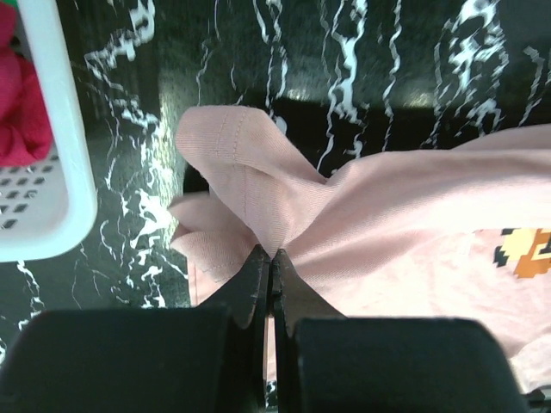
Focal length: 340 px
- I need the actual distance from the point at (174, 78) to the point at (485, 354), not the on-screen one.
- ~26.2 cm
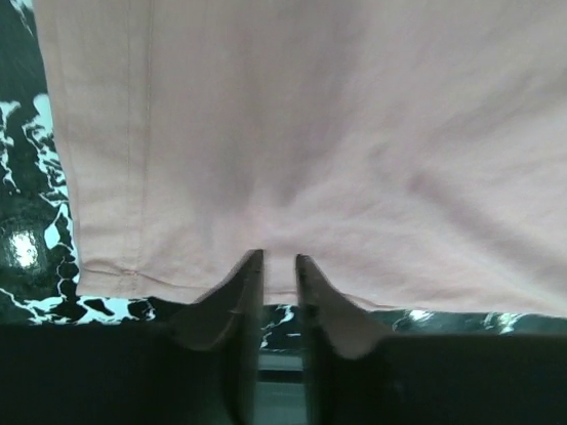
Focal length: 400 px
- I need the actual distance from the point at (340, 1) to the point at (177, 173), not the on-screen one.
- ~8.4 cm
